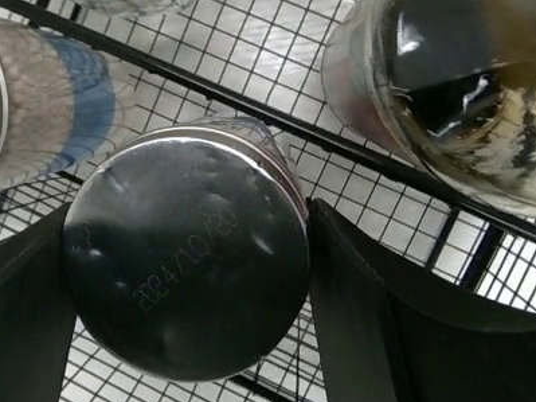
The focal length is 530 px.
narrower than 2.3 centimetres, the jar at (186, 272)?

no

